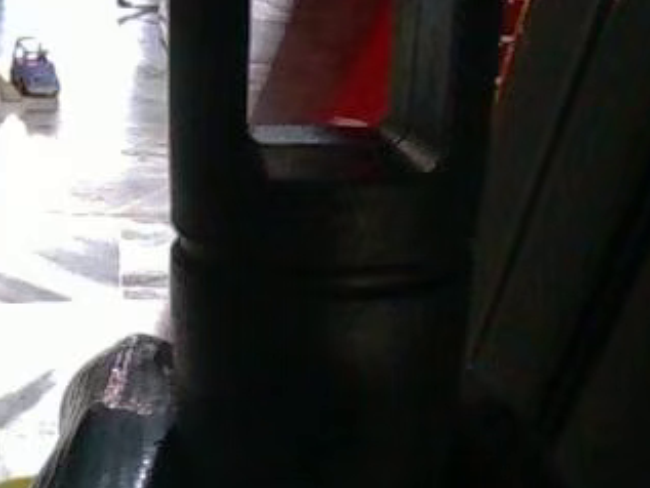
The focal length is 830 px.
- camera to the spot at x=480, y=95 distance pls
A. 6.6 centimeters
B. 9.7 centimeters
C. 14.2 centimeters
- A.
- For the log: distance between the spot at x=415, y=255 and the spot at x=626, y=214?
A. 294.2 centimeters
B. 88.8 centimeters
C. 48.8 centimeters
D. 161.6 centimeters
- C.
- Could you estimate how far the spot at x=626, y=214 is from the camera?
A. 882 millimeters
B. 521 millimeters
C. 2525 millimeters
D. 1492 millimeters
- B.
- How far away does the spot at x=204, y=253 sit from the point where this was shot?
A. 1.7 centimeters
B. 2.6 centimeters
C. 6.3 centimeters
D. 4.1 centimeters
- C.
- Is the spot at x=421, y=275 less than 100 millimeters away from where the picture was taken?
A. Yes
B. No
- A.
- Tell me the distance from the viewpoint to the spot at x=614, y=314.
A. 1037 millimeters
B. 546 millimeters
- B.
